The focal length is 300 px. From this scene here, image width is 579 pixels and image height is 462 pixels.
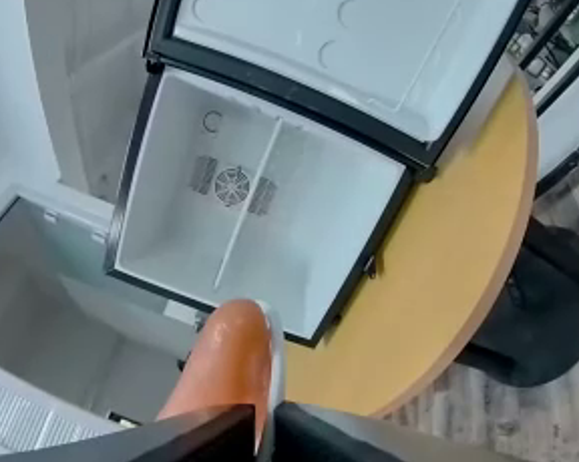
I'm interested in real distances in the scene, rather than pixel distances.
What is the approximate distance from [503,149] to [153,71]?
1.648 feet

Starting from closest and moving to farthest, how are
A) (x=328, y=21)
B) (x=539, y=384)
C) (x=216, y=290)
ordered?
1. (x=328, y=21)
2. (x=216, y=290)
3. (x=539, y=384)

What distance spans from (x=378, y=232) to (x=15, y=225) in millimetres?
2122

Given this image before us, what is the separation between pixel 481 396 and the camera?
890 millimetres

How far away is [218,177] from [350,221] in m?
0.315

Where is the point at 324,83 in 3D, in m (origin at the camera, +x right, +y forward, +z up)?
(0.048, 0.390, 0.199)

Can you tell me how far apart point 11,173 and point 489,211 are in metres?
2.318

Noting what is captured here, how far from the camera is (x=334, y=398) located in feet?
1.609

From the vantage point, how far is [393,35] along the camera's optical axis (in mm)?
350

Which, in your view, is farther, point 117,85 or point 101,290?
point 117,85

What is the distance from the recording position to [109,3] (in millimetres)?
2407

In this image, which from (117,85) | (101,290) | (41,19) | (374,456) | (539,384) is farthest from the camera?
(117,85)

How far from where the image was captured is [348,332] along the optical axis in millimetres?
549

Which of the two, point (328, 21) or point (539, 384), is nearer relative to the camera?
point (328, 21)

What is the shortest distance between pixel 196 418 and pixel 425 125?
444 millimetres

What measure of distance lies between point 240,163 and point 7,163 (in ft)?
6.295

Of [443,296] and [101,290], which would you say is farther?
[101,290]

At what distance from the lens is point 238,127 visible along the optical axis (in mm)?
647

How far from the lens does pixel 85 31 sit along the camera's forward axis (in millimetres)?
2331

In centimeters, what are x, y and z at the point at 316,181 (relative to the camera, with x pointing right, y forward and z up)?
(6.3, 69.9, 11.4)

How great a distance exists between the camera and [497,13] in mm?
312

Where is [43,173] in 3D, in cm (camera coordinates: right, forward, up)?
(-152.4, 155.4, 38.6)

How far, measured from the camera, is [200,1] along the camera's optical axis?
339 mm
